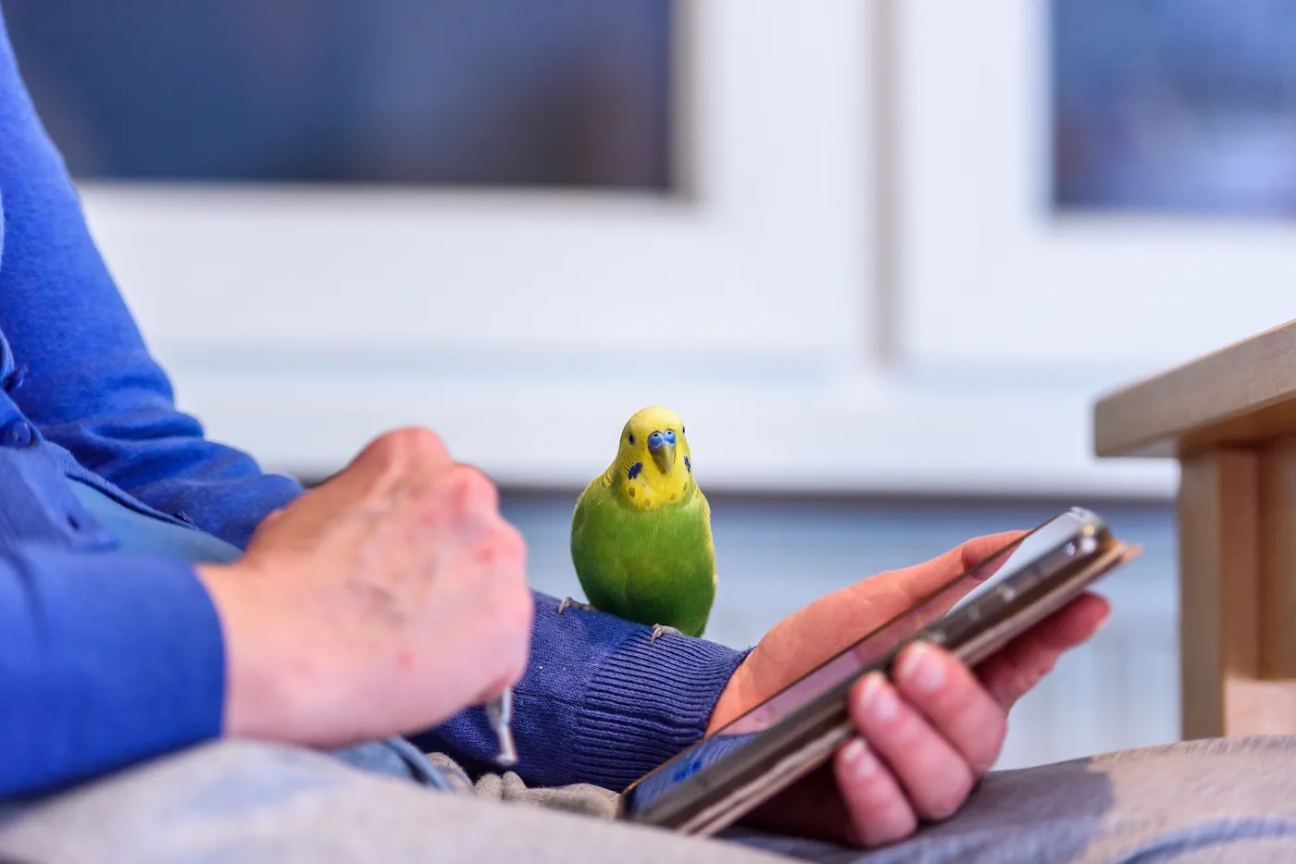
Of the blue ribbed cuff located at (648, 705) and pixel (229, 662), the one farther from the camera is the blue ribbed cuff located at (648, 705).
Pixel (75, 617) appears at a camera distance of 0.36 meters.
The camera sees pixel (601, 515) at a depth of 0.61 meters.
